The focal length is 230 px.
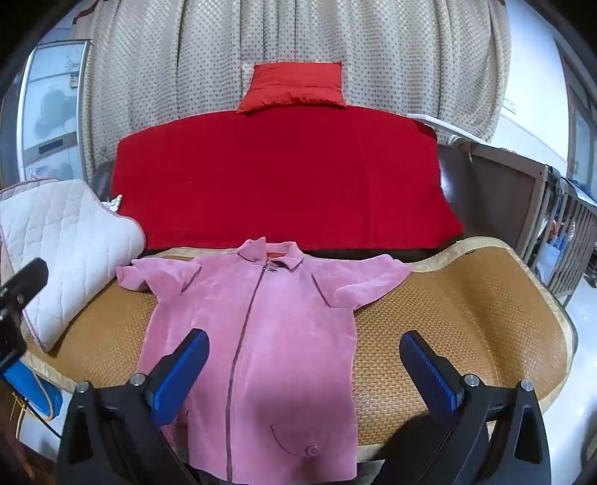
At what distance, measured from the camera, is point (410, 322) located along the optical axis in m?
0.43

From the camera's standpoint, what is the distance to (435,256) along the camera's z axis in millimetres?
644

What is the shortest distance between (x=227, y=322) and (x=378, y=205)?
554 millimetres

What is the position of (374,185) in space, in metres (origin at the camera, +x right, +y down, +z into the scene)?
(0.233, -0.247, 0.684)

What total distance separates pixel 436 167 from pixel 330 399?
0.86 metres

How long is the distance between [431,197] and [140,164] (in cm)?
115.5

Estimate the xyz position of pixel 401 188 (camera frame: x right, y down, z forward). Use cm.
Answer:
(33.1, -24.9, 68.9)

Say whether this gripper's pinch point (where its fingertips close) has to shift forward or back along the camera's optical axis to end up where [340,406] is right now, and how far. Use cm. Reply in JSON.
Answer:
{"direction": "forward", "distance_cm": 16.9}

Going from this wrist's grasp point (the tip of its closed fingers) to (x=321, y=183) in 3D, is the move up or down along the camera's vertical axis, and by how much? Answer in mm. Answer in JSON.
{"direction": "up", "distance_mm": 286}

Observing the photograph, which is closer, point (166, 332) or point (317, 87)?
point (166, 332)

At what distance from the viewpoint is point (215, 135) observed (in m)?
0.71

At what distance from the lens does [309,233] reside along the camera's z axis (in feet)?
2.27

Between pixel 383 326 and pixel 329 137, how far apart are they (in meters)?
0.61

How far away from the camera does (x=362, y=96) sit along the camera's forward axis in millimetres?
831

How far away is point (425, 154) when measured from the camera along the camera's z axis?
0.71 m

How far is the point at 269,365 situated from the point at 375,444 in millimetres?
229

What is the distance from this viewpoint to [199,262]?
0.56 metres

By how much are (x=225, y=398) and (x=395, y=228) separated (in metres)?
0.65

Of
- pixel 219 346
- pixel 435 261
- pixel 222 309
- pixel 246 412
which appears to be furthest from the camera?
pixel 435 261

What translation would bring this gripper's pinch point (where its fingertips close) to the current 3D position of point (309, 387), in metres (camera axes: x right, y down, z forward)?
(0.011, 0.157, 0.190)

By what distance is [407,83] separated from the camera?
74.8cm

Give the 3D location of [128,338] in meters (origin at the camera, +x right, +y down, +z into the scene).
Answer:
(-0.370, 0.161, 0.365)

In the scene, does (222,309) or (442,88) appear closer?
(222,309)

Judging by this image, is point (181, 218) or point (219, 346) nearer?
point (219, 346)

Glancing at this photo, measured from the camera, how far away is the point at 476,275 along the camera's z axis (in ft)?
1.62

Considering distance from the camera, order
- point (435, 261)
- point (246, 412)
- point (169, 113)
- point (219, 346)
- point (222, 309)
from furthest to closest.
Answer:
point (169, 113) → point (435, 261) → point (222, 309) → point (219, 346) → point (246, 412)

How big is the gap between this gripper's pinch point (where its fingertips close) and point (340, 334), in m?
0.28
